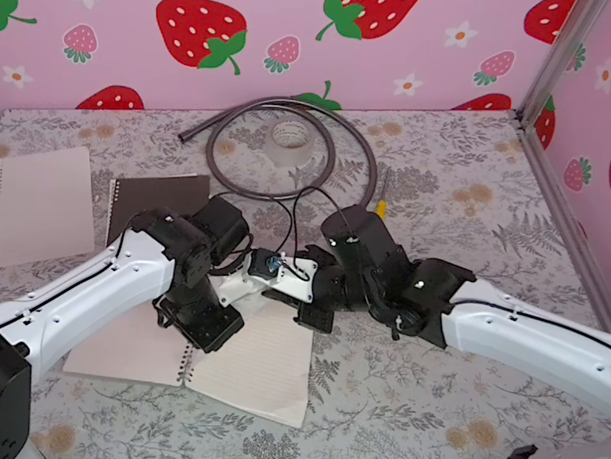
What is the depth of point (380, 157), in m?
1.168
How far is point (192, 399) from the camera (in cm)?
86.1
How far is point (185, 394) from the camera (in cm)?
86.5
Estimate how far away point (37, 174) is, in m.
1.140
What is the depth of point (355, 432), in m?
0.833
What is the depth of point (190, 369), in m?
0.823
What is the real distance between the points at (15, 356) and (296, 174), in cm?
77.1
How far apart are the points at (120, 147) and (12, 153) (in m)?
0.221
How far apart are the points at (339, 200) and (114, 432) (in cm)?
56.6
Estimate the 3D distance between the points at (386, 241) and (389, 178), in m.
0.523
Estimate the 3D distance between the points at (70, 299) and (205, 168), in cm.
66.4
